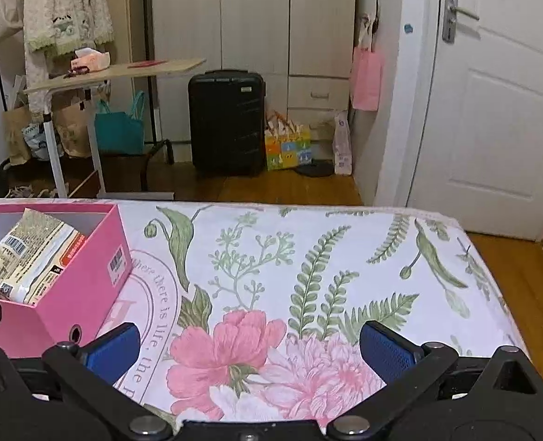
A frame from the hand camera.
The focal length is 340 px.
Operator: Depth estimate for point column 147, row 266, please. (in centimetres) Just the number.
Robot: 48.9
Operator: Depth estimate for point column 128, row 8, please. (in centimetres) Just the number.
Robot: 148.6
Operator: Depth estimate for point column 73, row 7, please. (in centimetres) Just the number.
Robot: 122.3
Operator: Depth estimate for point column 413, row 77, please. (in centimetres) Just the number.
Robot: 115.3
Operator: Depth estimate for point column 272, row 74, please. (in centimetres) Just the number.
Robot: 173.4
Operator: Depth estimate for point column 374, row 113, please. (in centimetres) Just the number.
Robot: 144.9
